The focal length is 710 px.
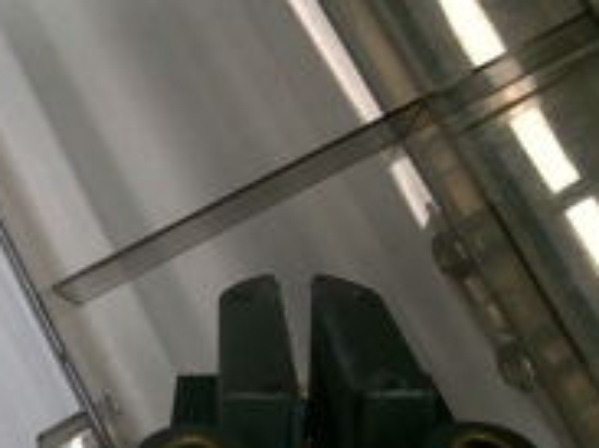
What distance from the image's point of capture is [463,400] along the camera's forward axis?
0.514 feet

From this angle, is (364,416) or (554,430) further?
(554,430)

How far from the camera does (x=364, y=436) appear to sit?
0.073 metres

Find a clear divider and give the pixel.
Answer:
[247, 201]

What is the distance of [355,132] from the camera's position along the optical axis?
6.67 inches

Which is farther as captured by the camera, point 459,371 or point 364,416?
point 459,371

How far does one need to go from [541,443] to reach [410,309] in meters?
0.040

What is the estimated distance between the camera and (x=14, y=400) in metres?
0.143

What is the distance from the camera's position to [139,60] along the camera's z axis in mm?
167

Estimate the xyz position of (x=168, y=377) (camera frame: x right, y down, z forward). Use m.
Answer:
(-0.028, 0.033, 0.149)

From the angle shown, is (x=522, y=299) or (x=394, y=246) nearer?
(x=522, y=299)

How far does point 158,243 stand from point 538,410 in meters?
0.091

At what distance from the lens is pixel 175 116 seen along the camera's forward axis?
6.48 inches

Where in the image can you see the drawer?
[198,89]

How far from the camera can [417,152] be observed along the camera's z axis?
6.22 inches

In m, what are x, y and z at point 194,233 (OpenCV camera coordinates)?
(-0.024, 0.002, 0.158)

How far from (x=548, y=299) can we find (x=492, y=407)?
3.4 cm

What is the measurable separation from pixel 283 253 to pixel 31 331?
0.058 meters

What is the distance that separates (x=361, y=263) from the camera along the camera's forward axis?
0.531ft
